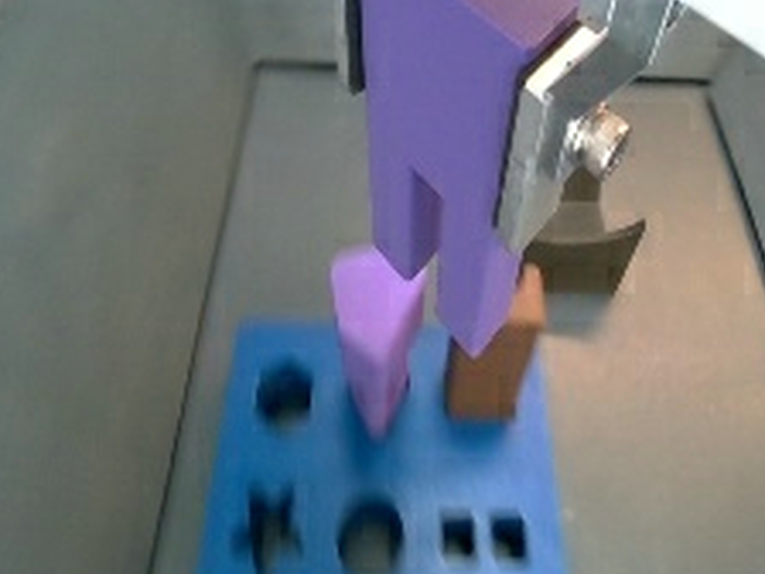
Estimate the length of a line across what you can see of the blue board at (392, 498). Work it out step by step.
Physical size ≈ 22.8 cm
Opposite edges: (210, 498), (558, 498)
Size in the image = 558 − 210 = 348 px
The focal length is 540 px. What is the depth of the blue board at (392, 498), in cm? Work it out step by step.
Depth = focal length × physical size / size in the image = 540 × 22.8 / 348 = 35.4 cm
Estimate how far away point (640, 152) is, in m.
0.572
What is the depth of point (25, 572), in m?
0.310
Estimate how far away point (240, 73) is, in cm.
58.3
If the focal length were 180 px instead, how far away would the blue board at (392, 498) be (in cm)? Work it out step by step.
Depth = focal length × physical size / size in the image = 180 × 22.8 / 348 = 11.8 cm
